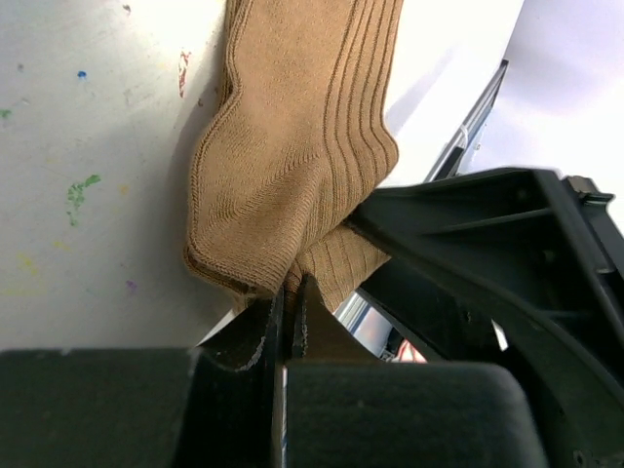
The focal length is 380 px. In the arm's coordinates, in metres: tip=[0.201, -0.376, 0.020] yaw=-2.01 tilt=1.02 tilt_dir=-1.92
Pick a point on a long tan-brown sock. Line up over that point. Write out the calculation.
Long tan-brown sock: at (341, 258)
Where the gripper would land: (295, 281)
Offset right in the image ≈ 0.017 m
Offset up in the image ≈ 0.004 m
Image right, in the arm's axes = (cos(yaw), sin(yaw)) = (cos(-2.01), sin(-2.01)) = (-0.425, -0.905)
Image up, in the arm's axes = (-sin(yaw), cos(yaw)) = (0.905, -0.425)
Move = offset right * image right + offset up * image up = 0.017 * (-0.425, -0.905) + 0.004 * (0.905, -0.425) = (-0.004, -0.017) m
Goal = tip + move = (0.201, -0.376) + (-0.004, -0.017) = (0.197, -0.393) m
Distance to move = sqrt((-0.004)^2 + (-0.017)^2) = 0.017 m
Lined up to begin with (within 0.02 m)? 0.017 < 0.02, so yes
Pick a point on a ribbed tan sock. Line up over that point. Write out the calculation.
Ribbed tan sock: at (336, 153)
Where the gripper would land: (295, 281)
Offset right in the image ≈ 0.030 m
Offset up in the image ≈ 0.042 m
Image right, in the arm's axes = (cos(yaw), sin(yaw)) = (cos(-2.01), sin(-2.01)) = (-0.425, -0.905)
Image up, in the arm's axes = (-sin(yaw), cos(yaw)) = (0.905, -0.425)
Move = offset right * image right + offset up * image up = 0.030 * (-0.425, -0.905) + 0.042 * (0.905, -0.425) = (0.025, -0.045) m
Goal = tip + move = (0.201, -0.376) + (0.025, -0.045) = (0.226, -0.421) m
Distance to move = sqrt(0.025^2 + (-0.045)^2) = 0.051 m
Lined up to begin with (within 0.02 m)? 0.051 >= 0.02, so no
